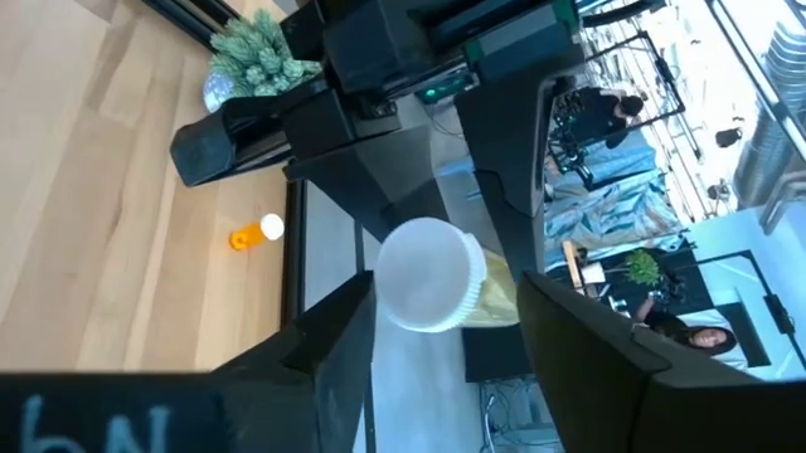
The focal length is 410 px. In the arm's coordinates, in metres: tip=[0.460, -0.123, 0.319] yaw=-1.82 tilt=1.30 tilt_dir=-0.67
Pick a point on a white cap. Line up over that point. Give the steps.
White cap: at (428, 273)
Going straight down, the gripper lands at: (439, 292)
Gap right in the image ≈ -0.011 m
Gap up in the image ≈ -0.001 m
Image right, in the arm's axes = (cos(yaw), sin(yaw)) = (cos(-1.82), sin(-1.82)) = (-0.247, -0.969)
Image up, in the arm's axes = (-sin(yaw), cos(yaw)) = (0.969, -0.247)
Move = gap right * image right + gap up * image up = -0.011 * (-0.247, -0.969) + (-0.001) * (0.969, -0.247) = (0.002, 0.011) m
Target = tip + move = (0.460, -0.123) + (0.002, 0.011) = (0.462, -0.112) m
Length of the move = sqrt(0.002^2 + 0.011^2) = 0.011 m
Already lined up (within 0.02 m)? 0.011 < 0.02, so yes
